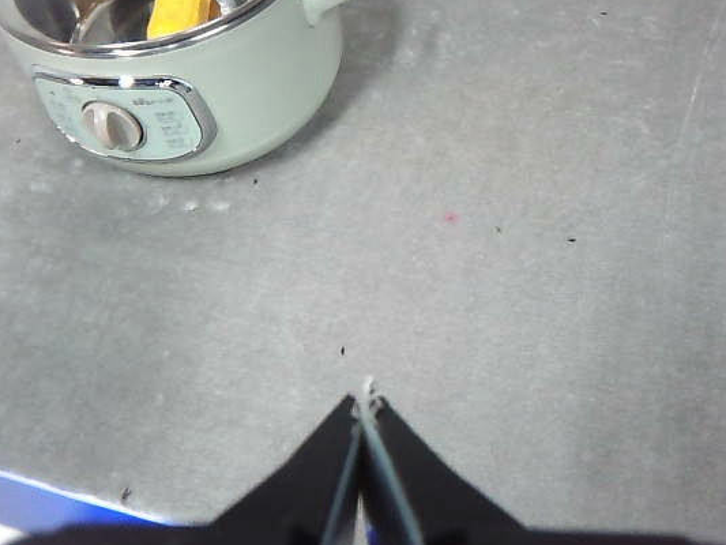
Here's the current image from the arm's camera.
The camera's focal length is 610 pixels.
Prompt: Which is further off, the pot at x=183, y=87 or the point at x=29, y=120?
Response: The point at x=29, y=120.

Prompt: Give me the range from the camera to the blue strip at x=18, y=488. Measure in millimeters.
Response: Its depth is about 389 mm.

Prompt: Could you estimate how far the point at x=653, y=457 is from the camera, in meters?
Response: I'd say 0.370 m.

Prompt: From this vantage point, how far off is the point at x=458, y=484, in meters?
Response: Estimated at 0.091 m.

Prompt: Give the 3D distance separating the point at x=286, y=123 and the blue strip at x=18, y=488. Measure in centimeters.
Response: The distance is about 30.8 cm.

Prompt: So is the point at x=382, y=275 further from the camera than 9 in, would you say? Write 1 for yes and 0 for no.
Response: 1

